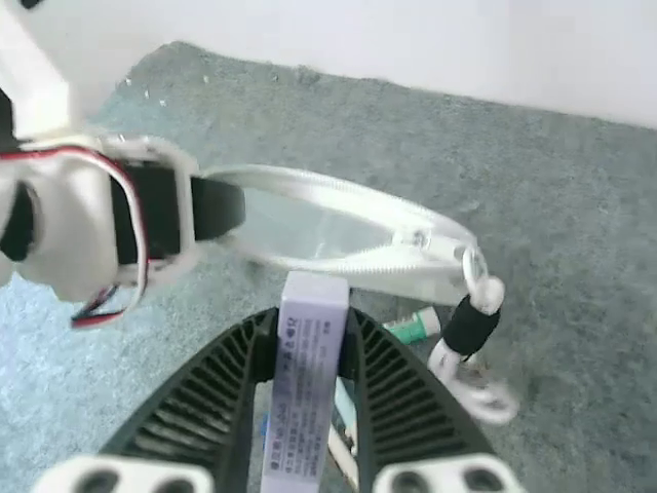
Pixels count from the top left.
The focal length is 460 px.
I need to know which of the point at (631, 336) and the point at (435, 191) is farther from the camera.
the point at (435, 191)
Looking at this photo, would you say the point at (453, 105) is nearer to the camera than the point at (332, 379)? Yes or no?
no
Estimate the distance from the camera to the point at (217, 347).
4.3 inches
